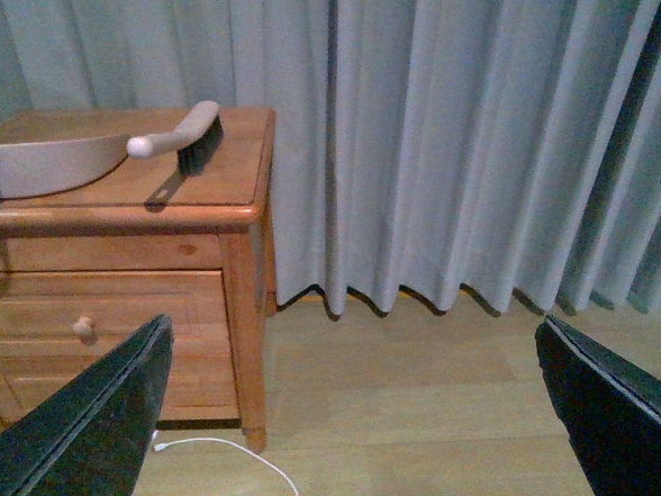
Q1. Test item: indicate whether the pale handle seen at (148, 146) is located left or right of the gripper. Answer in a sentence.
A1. For alignment with the pale handle seen at (148, 146), the direction of travel is left.

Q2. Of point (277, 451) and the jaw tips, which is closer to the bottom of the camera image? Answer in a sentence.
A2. Point (277, 451) is nearer the bottom of the camera image than the jaw tips.

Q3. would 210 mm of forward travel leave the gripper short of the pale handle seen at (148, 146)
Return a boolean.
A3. True

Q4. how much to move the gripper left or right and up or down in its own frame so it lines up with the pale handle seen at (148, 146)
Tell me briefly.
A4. It's 175 mm left and 81 mm down.

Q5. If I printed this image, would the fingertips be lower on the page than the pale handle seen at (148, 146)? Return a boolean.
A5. True.

